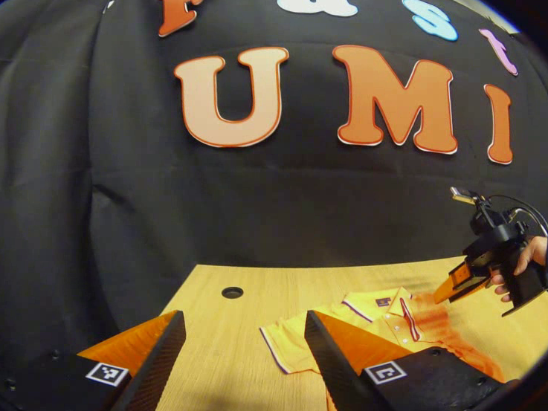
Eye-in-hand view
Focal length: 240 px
depth of the spot at pixel column 91, row 162 relative to the spot at pixel column 38, row 232, how much more
roughly 17.6 centimeters
Please determine whether the spot at pixel column 237, row 344 is closer to the camera than the spot at pixel column 423, row 145.
yes
How far does the camera sit from the spot at pixel column 104, row 167?
roughly 56.2 centimeters
Find the distance between the spot at pixel column 331, row 221 and the camera.
roughly 66.3 centimeters
Any idea how far the spot at pixel column 333, row 169 is from the spot at pixel column 237, row 344?
roughly 52.6 centimeters
